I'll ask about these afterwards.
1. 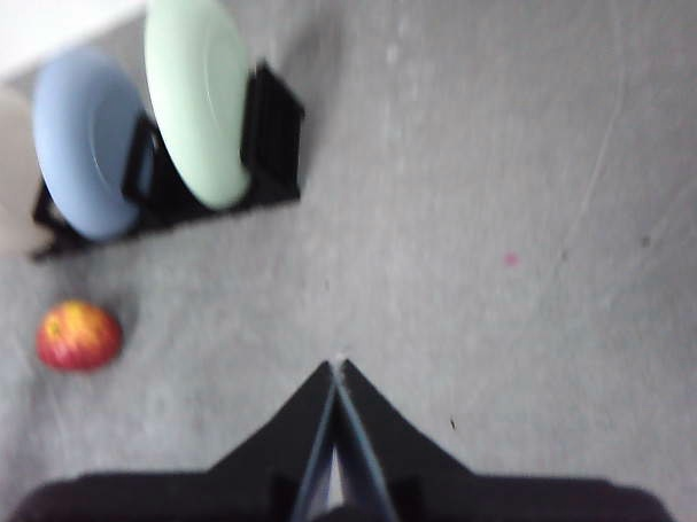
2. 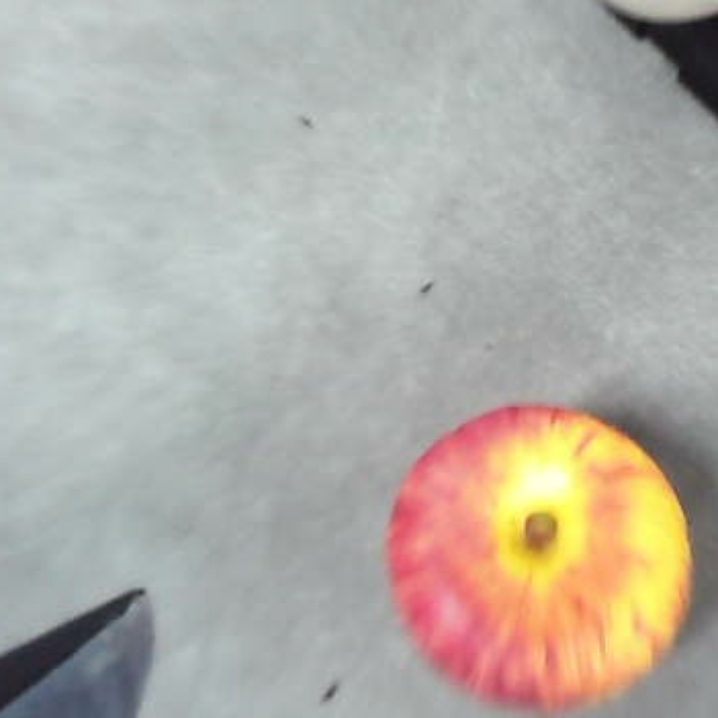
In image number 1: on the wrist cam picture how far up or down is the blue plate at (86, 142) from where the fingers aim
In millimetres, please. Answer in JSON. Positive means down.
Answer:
{"down_mm": -14}
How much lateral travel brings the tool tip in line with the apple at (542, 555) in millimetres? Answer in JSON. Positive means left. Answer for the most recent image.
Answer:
{"left_mm": -13}
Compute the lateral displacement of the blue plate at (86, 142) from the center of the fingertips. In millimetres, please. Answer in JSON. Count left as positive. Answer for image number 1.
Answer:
{"left_mm": 224}
